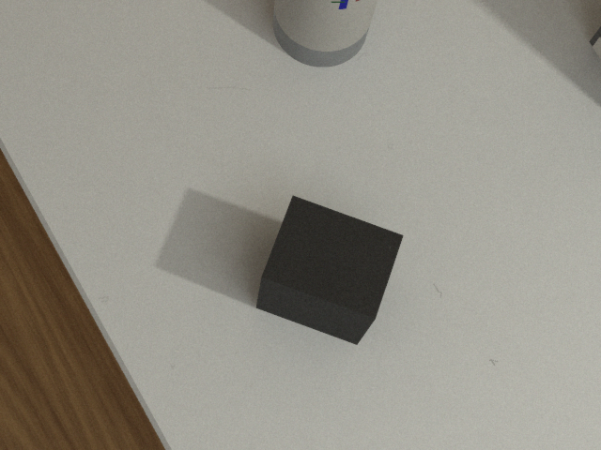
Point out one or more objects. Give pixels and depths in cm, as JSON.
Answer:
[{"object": "block", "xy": [328, 270], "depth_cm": 36.2}]

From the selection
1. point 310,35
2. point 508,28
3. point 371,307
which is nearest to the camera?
point 371,307

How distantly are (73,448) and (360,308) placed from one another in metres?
0.68

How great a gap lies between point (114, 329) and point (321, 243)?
0.317 ft

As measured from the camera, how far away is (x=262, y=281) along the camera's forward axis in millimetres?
364

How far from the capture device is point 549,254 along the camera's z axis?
424 millimetres

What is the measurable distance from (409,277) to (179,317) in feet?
0.32

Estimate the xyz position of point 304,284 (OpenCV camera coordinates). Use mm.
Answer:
(2, 22, 360)

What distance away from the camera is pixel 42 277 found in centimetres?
101.9

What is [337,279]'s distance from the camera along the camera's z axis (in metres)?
0.36

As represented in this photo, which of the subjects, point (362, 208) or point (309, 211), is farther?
point (362, 208)

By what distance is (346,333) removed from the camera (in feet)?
1.28

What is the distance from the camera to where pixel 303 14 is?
0.41 metres

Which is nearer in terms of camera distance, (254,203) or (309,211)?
(309,211)

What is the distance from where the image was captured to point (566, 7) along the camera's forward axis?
0.46 meters

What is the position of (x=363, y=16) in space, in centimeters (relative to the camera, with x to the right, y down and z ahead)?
(2.7, -8.8, 41.1)

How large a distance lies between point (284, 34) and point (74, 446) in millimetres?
654

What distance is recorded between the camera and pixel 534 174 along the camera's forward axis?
1.428 feet
